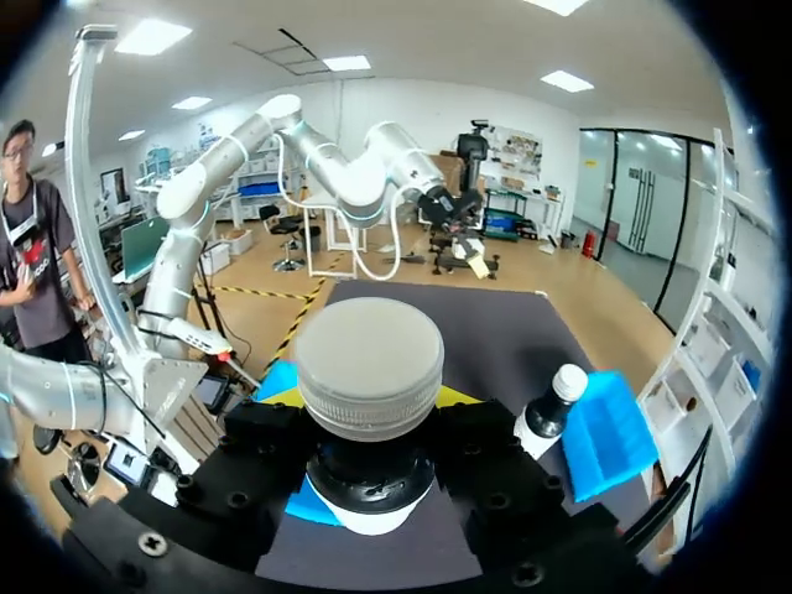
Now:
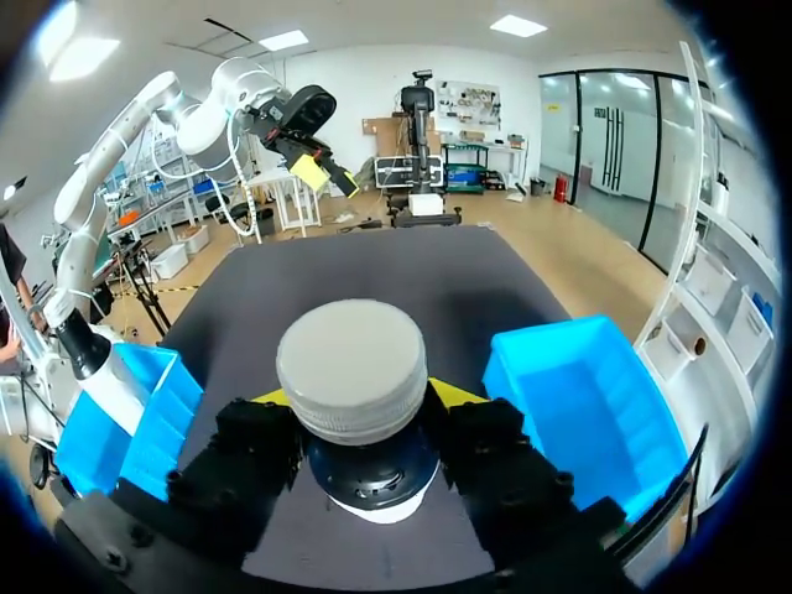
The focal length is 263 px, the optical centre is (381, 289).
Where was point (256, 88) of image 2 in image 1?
[423, 170]
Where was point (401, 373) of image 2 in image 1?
[579, 382]
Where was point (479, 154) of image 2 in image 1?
[517, 202]
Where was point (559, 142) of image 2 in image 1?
[593, 198]
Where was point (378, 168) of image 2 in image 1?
hidden
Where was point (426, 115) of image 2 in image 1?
[479, 164]
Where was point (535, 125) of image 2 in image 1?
[571, 178]
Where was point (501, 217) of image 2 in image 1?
[532, 267]
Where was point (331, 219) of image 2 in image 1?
[374, 247]
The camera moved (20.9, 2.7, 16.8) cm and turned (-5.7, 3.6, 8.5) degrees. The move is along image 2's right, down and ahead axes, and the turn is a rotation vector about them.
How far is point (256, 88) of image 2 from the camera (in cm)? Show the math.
In image 1: (423, 170)
Lens distortion: too large to triangulate
Estimated depth ≈ 27.8 cm
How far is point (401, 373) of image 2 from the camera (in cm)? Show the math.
In image 1: (579, 382)
Lens distortion: too large to triangulate
Estimated depth ≈ 6.5 cm
